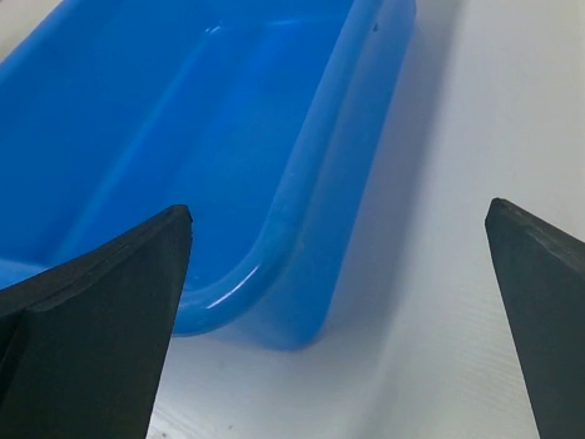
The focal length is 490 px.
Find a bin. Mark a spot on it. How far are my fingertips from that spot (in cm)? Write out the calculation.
Where the fingertips would meet: pixel (340, 221), depth ≈ 14.9 cm
Bin: pixel (191, 119), depth ≈ 44.8 cm
Forward = object depth − fingertip depth = 44.8 − 14.9 = 29.9 cm
Right of the fingertips ≈ -14.2 cm
Down from the fingertips ≈ -4.8 cm
Total distance = √(forward² + right² + down²) = √(29.9² + (-14.2)² + (-4.8)²) = 33.4 cm
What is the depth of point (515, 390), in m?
0.244
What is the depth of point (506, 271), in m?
0.130
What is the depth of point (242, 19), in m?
0.508
